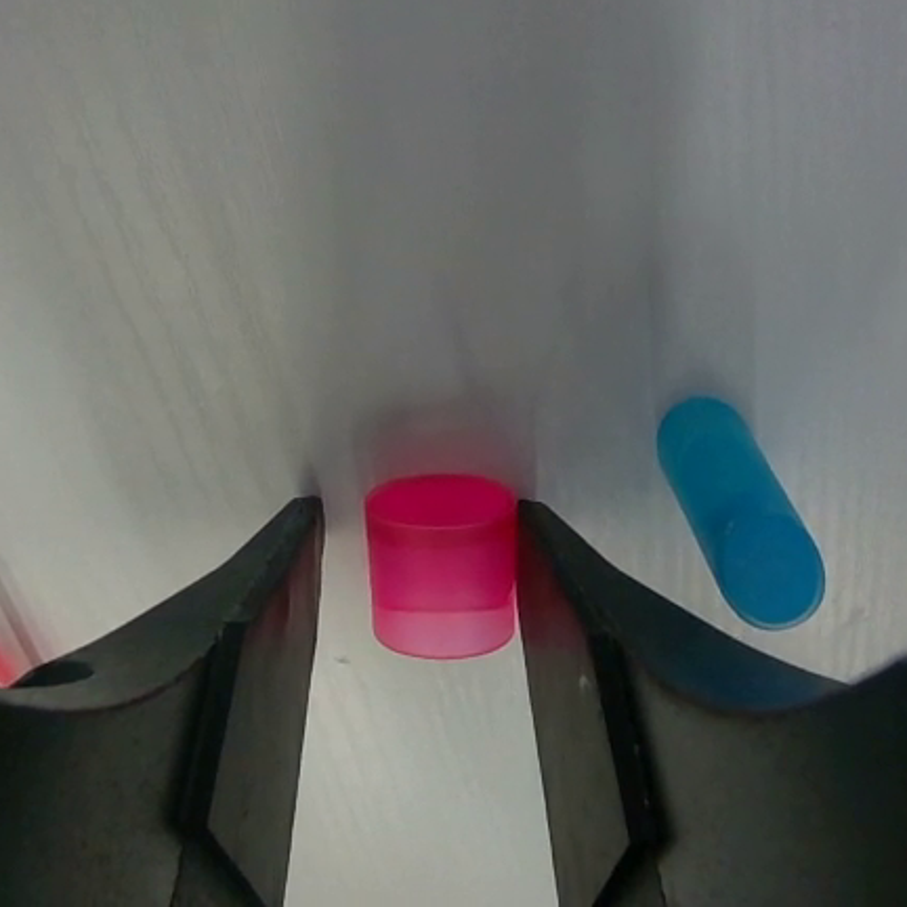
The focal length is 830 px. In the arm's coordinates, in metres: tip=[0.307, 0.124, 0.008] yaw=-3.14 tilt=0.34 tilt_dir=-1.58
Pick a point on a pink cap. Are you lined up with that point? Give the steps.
Pink cap: at (439, 570)
Spot straight below the gripper: (416, 519)
Error right in the picture: about 0.004 m
Error up in the picture: about -0.001 m
Picture right, in the arm's axes = (cos(yaw), sin(yaw)) = (cos(-3.14), sin(-3.14)) = (-1.000, -0.002)
Picture up, in the arm's axes = (-sin(yaw), cos(yaw)) = (0.002, -1.000)
Move = error right * picture right + error up * picture up = 0.004 * (-1.000, -0.002) + (-0.001) * (0.002, -1.000) = (-0.004, 0.001) m
Target = tip + move = (0.307, 0.124) + (-0.004, 0.001) = (0.303, 0.125) m
Length of the move = sqrt((-0.004)^2 + 0.001^2) = 0.004 m
Lined up (within 0.02 m)? 0.004 < 0.02, so yes
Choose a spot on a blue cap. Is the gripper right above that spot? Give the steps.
Blue cap: at (740, 509)
Spot straight below the gripper: (416, 519)
Error right in the picture: about 0.048 m
Error up in the picture: about 0.019 m
Picture right, in the arm's axes = (cos(yaw), sin(yaw)) = (cos(-3.14), sin(-3.14)) = (-1.000, -0.002)
Picture up, in the arm's axes = (-sin(yaw), cos(yaw)) = (0.002, -1.000)
Move = error right * picture right + error up * picture up = 0.048 * (-1.000, -0.002) + 0.019 * (0.002, -1.000) = (-0.048, -0.019) m
Target = tip + move = (0.307, 0.124) + (-0.048, -0.019) = (0.259, 0.105) m
Length of the move = sqrt((-0.048)^2 + (-0.019)^2) = 0.052 m
Lined up (within 0.02 m)? 0.052 >= 0.02, so no
